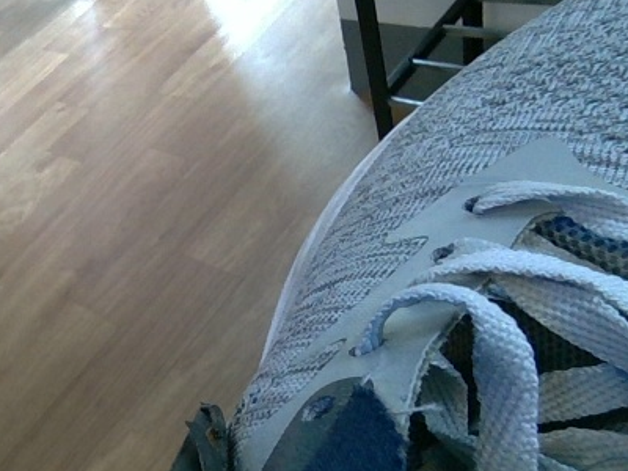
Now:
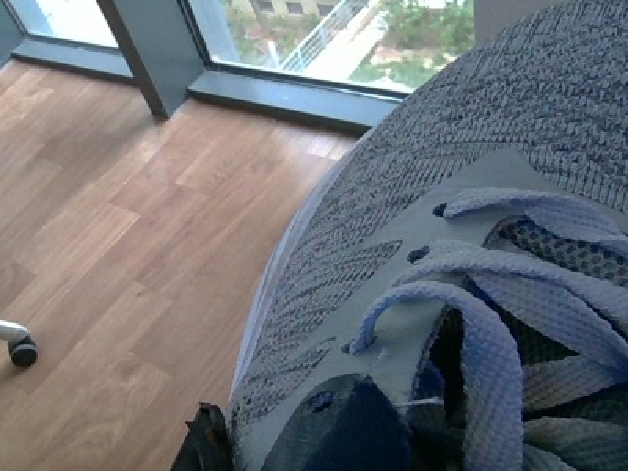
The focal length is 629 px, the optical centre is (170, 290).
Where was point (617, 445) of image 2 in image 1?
on the gripper
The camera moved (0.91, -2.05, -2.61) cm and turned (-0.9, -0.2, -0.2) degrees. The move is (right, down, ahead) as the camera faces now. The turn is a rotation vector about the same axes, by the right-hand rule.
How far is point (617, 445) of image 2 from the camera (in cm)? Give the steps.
Same point in image 1: it moves with the camera, so can't triangulate
Estimated depth: about 8.3 cm
